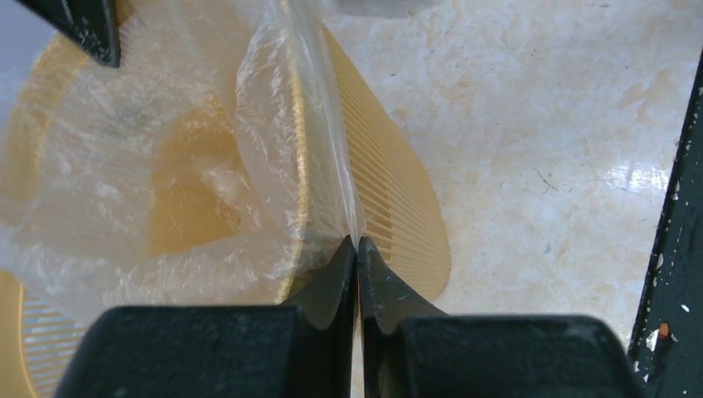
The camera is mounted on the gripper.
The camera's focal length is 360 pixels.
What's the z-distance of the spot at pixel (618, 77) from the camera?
about 35.1 centimeters
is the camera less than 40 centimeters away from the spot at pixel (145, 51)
yes
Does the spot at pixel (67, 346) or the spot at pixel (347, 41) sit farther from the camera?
the spot at pixel (347, 41)
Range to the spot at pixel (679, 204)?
about 30.7 centimeters
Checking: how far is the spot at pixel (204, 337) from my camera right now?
about 3.2 centimeters
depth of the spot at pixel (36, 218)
about 23.7 centimeters
